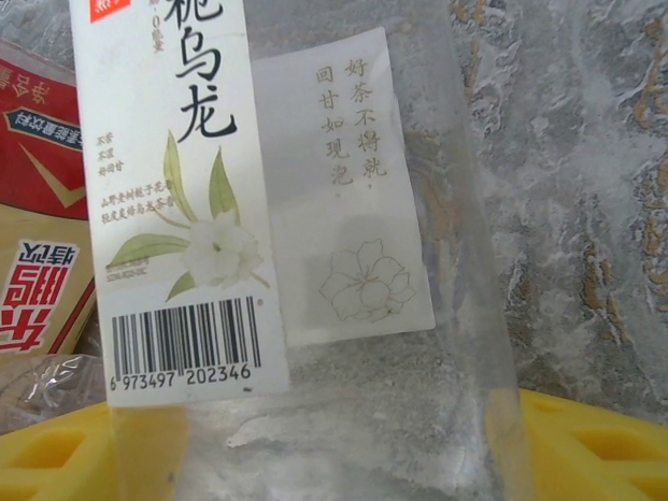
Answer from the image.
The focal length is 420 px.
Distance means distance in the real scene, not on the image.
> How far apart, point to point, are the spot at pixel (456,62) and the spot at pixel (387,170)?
1.2 in.
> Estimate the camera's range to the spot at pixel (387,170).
4.4 in.
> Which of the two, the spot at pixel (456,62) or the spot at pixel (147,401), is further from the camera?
The spot at pixel (456,62).
